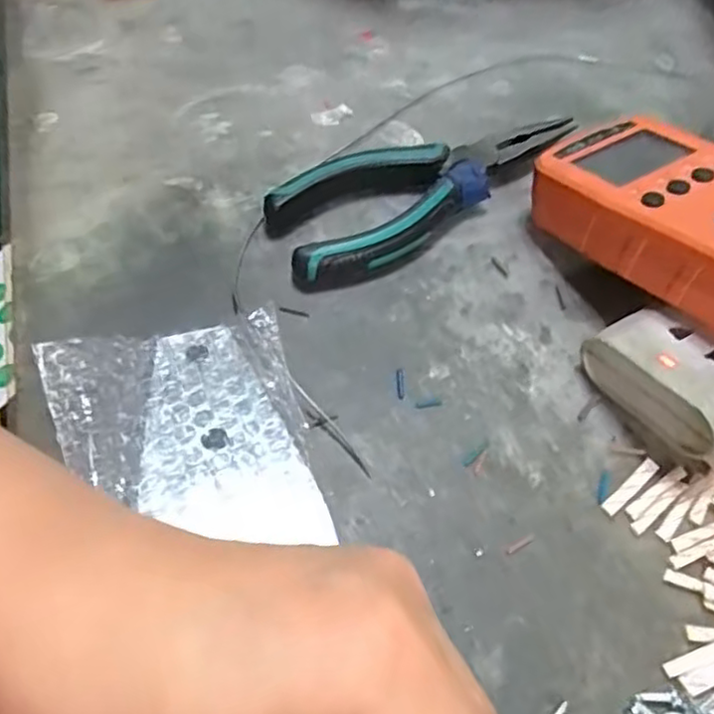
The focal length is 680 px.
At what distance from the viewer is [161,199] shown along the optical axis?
1.029ft

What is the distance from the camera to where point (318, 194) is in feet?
1.023

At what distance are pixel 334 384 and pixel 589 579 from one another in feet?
0.387

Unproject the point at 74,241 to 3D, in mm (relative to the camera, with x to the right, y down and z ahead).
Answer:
(-125, -51, 300)

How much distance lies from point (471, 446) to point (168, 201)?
0.176m

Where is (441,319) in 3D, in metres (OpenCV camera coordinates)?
(0.036, -0.016, 0.291)

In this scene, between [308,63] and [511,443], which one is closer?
[511,443]

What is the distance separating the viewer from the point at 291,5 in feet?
1.277

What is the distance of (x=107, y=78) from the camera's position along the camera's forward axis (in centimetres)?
35.1

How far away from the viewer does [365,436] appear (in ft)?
0.863

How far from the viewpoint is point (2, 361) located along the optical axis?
0.902ft

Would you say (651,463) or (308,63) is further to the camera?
(308,63)

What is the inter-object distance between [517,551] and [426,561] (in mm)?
34

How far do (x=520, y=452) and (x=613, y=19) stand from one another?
285 millimetres

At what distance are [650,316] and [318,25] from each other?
0.248 meters

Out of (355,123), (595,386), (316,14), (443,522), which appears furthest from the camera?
(316,14)

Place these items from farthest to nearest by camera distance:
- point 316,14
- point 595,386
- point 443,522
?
point 316,14 > point 595,386 > point 443,522

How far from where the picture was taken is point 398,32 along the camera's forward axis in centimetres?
38.3

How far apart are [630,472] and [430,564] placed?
0.287 ft

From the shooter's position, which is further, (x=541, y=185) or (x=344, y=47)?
(x=344, y=47)

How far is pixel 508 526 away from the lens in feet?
0.819

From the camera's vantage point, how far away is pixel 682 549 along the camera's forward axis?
247 mm

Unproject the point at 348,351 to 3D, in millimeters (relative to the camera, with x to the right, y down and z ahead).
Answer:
(-3, -2, 280)
